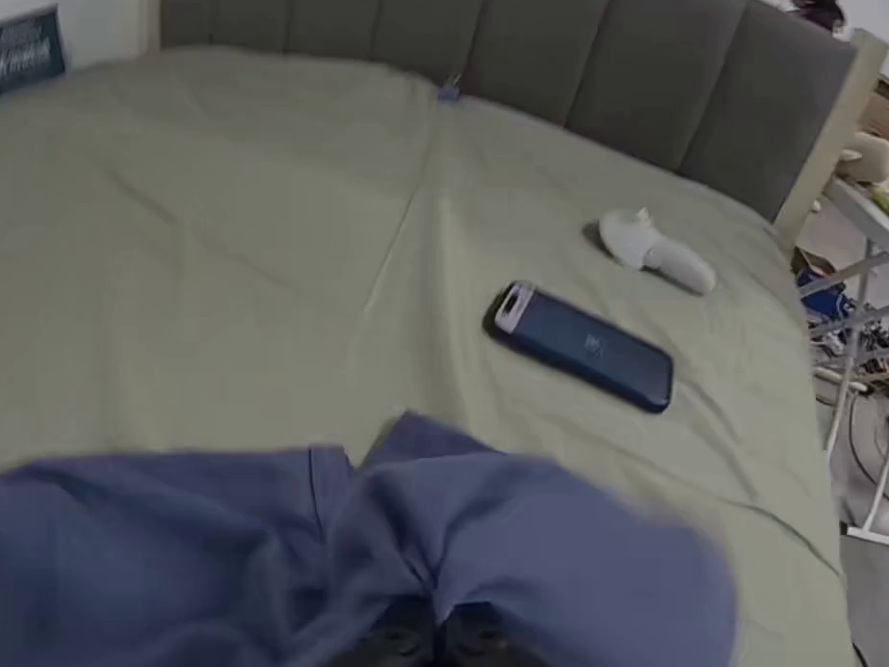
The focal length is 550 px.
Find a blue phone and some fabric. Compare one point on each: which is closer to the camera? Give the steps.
Blue phone: at (545, 329), depth ≈ 40.5 cm
Fabric: at (90, 617), depth ≈ 18.6 cm
Comparison: 18.6 < 40.5
Closer to the camera: fabric
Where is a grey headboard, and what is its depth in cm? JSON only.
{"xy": [648, 57], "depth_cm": 59.5}
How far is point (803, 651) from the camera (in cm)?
25.3
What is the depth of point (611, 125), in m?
0.668
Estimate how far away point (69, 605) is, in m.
0.186
